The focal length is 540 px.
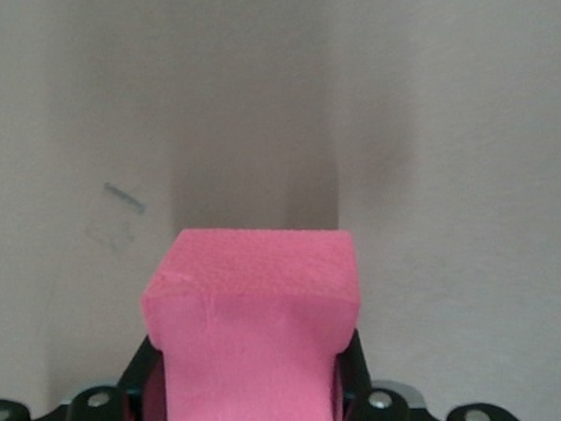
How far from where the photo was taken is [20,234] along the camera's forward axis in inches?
9.24

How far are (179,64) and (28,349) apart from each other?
0.469ft

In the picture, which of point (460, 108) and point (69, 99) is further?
point (69, 99)

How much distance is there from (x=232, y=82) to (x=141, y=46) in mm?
40

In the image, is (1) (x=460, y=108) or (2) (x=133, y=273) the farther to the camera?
(2) (x=133, y=273)

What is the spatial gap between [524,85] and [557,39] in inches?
0.79

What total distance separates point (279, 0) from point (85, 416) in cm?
15.8

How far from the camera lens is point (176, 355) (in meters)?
0.141

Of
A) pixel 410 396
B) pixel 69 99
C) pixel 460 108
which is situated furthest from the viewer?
pixel 69 99

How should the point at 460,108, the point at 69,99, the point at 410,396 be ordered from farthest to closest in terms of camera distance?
the point at 69,99
the point at 460,108
the point at 410,396

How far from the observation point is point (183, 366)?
0.142 metres

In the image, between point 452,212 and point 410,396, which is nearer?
point 410,396

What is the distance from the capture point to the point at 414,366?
0.220 m

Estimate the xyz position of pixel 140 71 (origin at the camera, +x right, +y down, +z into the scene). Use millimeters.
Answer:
(-57, -57, 216)

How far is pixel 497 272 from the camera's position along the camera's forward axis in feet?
0.686

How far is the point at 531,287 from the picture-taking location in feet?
0.684

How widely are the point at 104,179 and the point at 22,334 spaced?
0.265ft

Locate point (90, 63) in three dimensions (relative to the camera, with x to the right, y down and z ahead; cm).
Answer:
(-7.8, -6.1, 21.8)

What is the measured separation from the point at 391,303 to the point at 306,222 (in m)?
0.047

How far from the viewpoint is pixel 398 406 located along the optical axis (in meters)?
0.117

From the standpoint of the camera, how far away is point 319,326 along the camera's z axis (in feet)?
0.450

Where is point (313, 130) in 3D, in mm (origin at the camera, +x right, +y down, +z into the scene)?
(13, -32, 210)

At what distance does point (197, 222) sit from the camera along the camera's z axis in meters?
0.223
